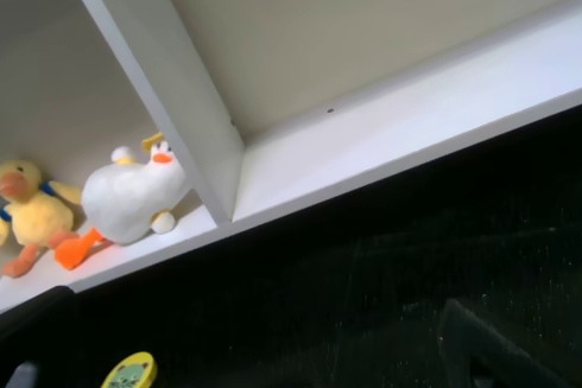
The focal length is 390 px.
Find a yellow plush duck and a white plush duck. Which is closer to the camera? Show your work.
Yellow plush duck: at (37, 215), depth ≈ 44.3 cm
White plush duck: at (132, 192), depth ≈ 34.6 cm
Compare the depths: 34.6 < 44.3
Closer to the camera: white plush duck
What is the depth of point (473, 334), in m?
0.085
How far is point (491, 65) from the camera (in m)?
0.367
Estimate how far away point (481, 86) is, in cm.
33.8
